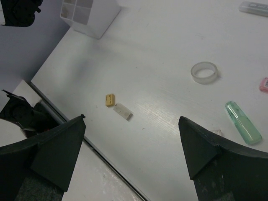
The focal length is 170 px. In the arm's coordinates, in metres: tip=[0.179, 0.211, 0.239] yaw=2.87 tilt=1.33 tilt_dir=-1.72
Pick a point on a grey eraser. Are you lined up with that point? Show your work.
Grey eraser: pixel (123, 111)
Spot straight below the gripper: (183, 150)
Offset right in the image ~ -0.137 m
Offset up in the image ~ 0.102 m
Image right, in the arm's axes = (cos(yaw), sin(yaw)) = (cos(2.87), sin(2.87)) = (-0.963, 0.268)
Image up, in the arm's axes = (-sin(yaw), cos(yaw)) = (-0.268, -0.963)
Move = offset right * image right + offset up * image up = -0.137 * (-0.963, 0.268) + 0.102 * (-0.268, -0.963) = (0.105, -0.135) m
Target = tip + move = (0.179, 0.211) + (0.105, -0.135) = (0.284, 0.076) m
Distance to move = sqrt(0.105**2 + (-0.135)**2) = 0.171 m
Lined up (within 0.02 m)? 0.171 >= 0.02, so no
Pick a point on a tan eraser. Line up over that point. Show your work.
Tan eraser: pixel (110, 100)
Spot straight below the gripper: (183, 150)
Offset right in the image ~ -0.179 m
Offset up in the image ~ 0.140 m
Image right, in the arm's axes = (cos(yaw), sin(yaw)) = (cos(2.87), sin(2.87)) = (-0.963, 0.268)
Image up, in the arm's axes = (-sin(yaw), cos(yaw)) = (-0.268, -0.963)
Move = offset right * image right + offset up * image up = -0.179 * (-0.963, 0.268) + 0.140 * (-0.268, -0.963) = (0.135, -0.183) m
Target = tip + move = (0.179, 0.211) + (0.135, -0.183) = (0.314, 0.028) m
Distance to move = sqrt(0.135**2 + (-0.183)**2) = 0.227 m
Already lined up (within 0.02 m)? 0.227 >= 0.02, so no
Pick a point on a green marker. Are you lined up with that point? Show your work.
Green marker: pixel (243, 122)
Spot straight below the gripper: (183, 150)
Offset right in the image ~ 0.115 m
Offset up in the image ~ 0.042 m
Image right, in the arm's axes = (cos(yaw), sin(yaw)) = (cos(2.87), sin(2.87)) = (-0.963, 0.268)
Image up, in the arm's axes = (-sin(yaw), cos(yaw)) = (-0.268, -0.963)
Move = offset right * image right + offset up * image up = 0.115 * (-0.963, 0.268) + 0.042 * (-0.268, -0.963) = (-0.122, -0.010) m
Target = tip + move = (0.179, 0.211) + (-0.122, -0.010) = (0.057, 0.201) m
Distance to move = sqrt((-0.122)**2 + (-0.010)**2) = 0.122 m
Lined up (within 0.02 m)? 0.122 >= 0.02, so no
